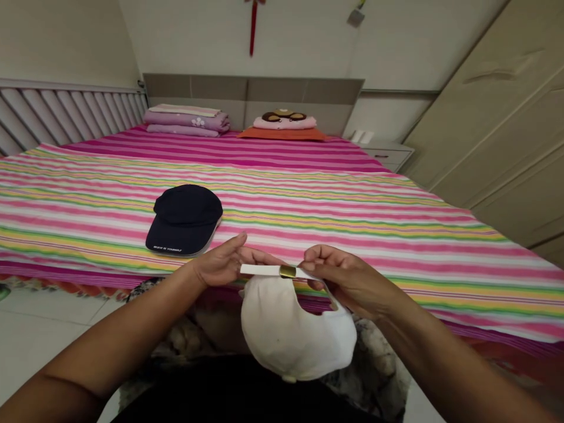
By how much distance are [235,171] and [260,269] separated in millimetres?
749

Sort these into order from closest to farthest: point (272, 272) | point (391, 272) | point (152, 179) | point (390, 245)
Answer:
point (272, 272)
point (391, 272)
point (390, 245)
point (152, 179)

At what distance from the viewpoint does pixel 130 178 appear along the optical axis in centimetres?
64.5

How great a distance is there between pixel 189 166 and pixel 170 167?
0.09 meters

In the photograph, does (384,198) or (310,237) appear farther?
(384,198)

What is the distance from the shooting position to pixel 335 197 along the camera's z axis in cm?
77.3

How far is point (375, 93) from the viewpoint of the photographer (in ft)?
5.93

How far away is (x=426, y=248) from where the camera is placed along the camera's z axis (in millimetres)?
598

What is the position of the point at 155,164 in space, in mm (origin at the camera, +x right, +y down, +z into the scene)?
(-623, -311, 804)

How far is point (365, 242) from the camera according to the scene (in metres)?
0.57

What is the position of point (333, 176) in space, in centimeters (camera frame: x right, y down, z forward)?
(23.2, -22.4, 97.4)

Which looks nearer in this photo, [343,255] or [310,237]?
[343,255]

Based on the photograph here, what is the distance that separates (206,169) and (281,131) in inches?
41.89

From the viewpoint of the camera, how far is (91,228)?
0.40 metres

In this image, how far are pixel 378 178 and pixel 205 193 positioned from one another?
866 mm

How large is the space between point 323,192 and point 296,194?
12.1 cm

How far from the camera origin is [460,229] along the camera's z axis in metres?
0.71

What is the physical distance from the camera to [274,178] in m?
0.86

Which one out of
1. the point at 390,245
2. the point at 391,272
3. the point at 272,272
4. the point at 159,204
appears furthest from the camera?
the point at 390,245

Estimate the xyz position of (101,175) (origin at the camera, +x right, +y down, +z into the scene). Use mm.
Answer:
(-767, -207, 636)

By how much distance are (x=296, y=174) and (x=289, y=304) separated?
804 mm

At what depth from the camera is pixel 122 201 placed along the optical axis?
1.693ft

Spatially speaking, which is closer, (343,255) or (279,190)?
(343,255)
